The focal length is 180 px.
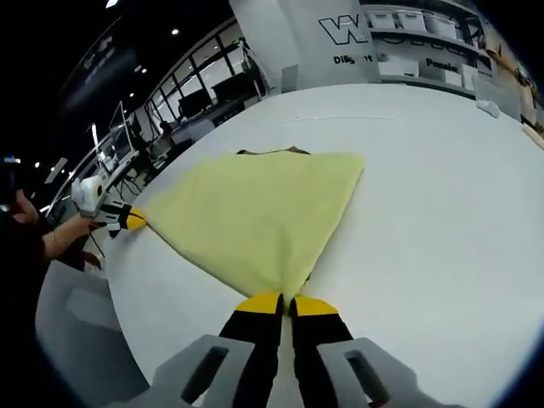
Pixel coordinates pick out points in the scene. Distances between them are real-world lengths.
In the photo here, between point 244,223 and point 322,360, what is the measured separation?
162 millimetres

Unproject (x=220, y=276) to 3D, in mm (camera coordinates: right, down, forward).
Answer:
(-60, 62, 160)

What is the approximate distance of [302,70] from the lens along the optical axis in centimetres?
193.7

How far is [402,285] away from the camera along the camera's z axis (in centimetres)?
10.3

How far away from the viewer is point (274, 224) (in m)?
0.175

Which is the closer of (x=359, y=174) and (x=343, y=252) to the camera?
(x=343, y=252)

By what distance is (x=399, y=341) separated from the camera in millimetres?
76

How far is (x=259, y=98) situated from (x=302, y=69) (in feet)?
2.521

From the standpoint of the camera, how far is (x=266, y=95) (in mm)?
2159

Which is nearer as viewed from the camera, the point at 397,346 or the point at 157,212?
the point at 397,346

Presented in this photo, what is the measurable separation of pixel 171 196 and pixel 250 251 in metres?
0.272

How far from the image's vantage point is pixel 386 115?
1.028 feet

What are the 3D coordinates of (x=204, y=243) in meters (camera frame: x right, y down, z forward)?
(-0.091, 0.036, 0.194)

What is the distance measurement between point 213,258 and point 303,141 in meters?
0.253

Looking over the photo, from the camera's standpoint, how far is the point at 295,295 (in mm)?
122

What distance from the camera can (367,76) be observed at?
1629 mm

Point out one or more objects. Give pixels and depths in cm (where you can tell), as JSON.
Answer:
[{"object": "template", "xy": [297, 150]}, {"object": "garment", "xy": [255, 208], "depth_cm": 20.2}]

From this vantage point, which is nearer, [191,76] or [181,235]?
[181,235]
